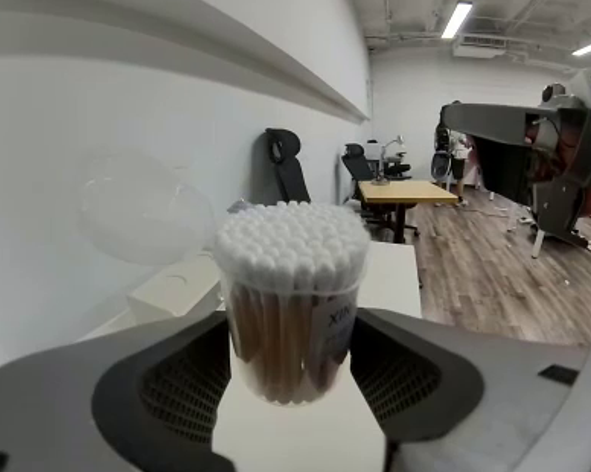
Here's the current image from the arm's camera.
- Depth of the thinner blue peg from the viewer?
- This image doesn't seem to have a thinner blue peg in it.
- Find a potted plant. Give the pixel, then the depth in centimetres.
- I'd need a view that shows the potted plant, and this one doesn't.
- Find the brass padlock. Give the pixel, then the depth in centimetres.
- I can't find the brass padlock in this picture.
- How far does the cotton swab container lie from the point of view of this shot?
- 8 cm.
